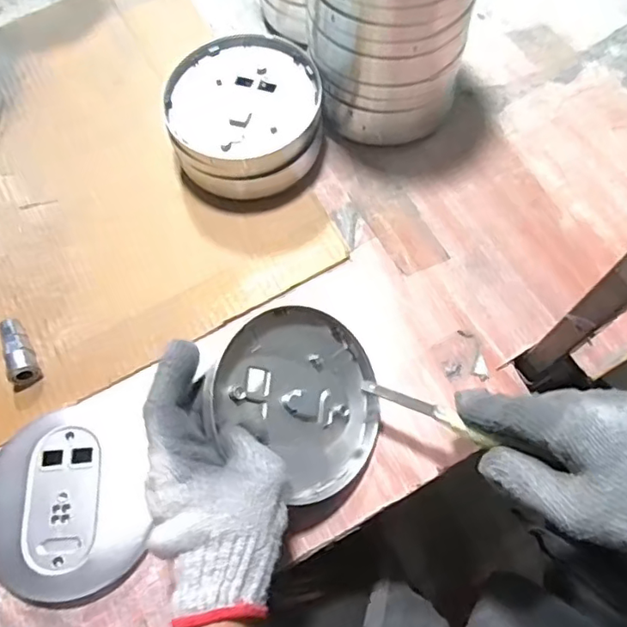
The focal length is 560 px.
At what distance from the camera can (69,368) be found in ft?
1.517

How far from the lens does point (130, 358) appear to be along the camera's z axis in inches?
18.43

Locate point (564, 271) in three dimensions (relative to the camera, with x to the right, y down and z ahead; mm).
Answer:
(215, -36, 475)

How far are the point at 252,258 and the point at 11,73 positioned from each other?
342 millimetres

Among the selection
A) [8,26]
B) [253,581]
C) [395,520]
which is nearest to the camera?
[253,581]

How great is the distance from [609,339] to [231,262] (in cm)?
32.1

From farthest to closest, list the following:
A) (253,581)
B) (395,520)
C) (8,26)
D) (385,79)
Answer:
(395,520) → (8,26) → (385,79) → (253,581)

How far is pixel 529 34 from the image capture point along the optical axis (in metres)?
0.573

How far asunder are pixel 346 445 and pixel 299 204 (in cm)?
22.1

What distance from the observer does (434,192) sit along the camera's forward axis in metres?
0.510

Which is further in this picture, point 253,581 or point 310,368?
point 310,368

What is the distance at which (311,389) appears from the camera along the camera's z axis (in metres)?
0.421

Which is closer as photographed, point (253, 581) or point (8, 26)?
point (253, 581)

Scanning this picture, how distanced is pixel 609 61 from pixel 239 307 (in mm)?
442

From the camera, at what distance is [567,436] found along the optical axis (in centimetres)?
31.0

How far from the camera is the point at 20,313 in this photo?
48.1cm

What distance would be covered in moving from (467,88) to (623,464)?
0.399 metres

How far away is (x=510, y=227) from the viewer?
494 mm

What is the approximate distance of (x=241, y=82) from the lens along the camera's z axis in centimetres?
50.5

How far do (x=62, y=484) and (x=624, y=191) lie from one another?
1.730ft

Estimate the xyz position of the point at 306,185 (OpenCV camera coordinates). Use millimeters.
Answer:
(-7, -120, 520)

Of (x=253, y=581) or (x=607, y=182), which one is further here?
(x=607, y=182)

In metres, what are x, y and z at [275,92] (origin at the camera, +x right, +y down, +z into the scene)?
(-0.034, -0.198, 0.499)
